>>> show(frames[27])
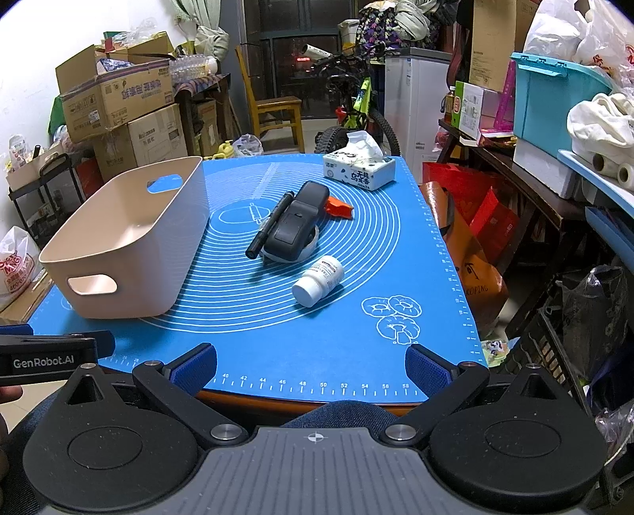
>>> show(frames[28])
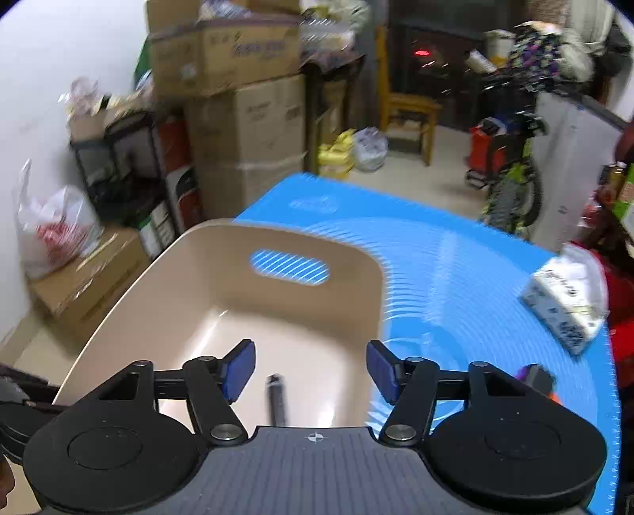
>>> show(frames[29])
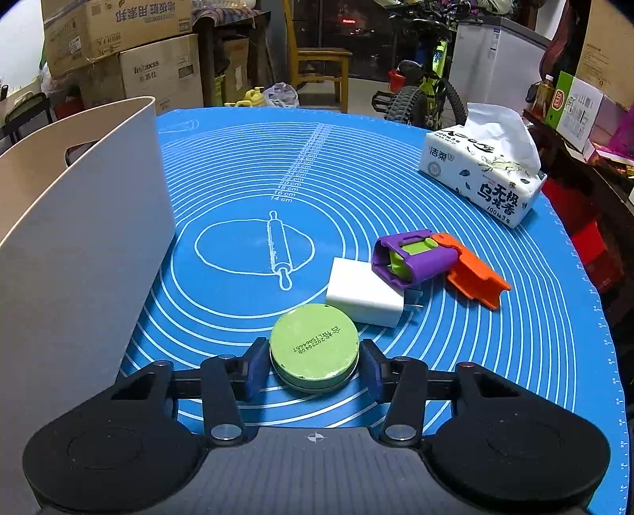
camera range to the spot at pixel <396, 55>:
2235 mm
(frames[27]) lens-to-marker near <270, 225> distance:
397 mm
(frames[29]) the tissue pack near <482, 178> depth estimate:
256 mm
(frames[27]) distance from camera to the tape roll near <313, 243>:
414 mm
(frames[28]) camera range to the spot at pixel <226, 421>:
60 mm
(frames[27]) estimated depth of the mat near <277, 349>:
302 mm
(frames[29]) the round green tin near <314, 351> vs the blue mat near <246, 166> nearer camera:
The round green tin
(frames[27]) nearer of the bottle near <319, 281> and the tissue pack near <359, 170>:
The bottle
